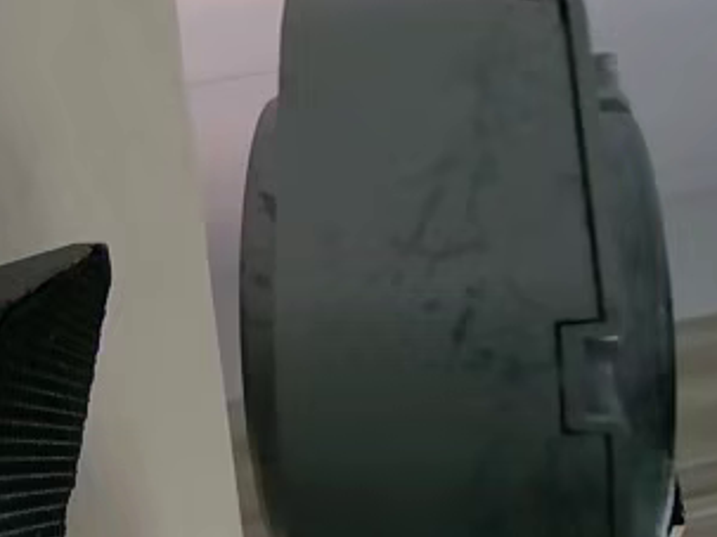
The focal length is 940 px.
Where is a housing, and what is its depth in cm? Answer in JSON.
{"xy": [446, 330], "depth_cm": 8.4}
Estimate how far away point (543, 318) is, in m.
0.09
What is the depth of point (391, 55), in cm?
9.7
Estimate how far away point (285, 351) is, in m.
0.08
